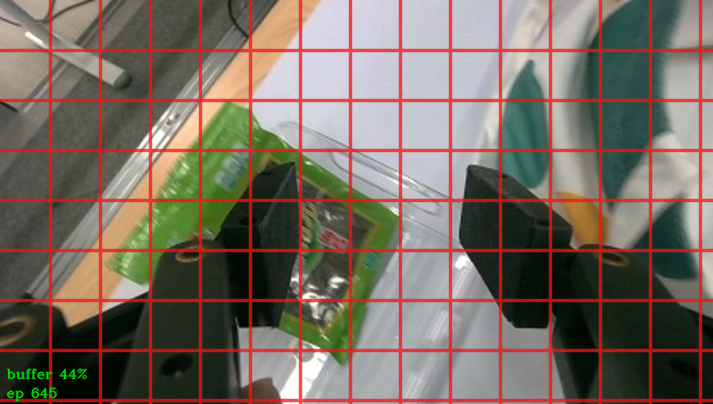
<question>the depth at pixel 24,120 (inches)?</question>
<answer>It's 49.4 inches away.</answer>
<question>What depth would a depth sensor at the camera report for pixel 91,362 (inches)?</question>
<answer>2.6 inches or so.</answer>
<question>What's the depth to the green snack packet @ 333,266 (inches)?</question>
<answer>The green snack packet @ 333,266 sits about 9.9 inches away.</answer>
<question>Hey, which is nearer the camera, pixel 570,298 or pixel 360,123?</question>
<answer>That's pixel 570,298.</answer>
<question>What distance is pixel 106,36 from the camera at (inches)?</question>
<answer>52.9 inches.</answer>
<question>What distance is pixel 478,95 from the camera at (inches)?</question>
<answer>Estimated at 12.6 inches.</answer>
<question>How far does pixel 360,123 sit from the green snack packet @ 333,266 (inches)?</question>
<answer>I get 5.4 inches.</answer>
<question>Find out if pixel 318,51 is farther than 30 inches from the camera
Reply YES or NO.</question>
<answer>NO</answer>
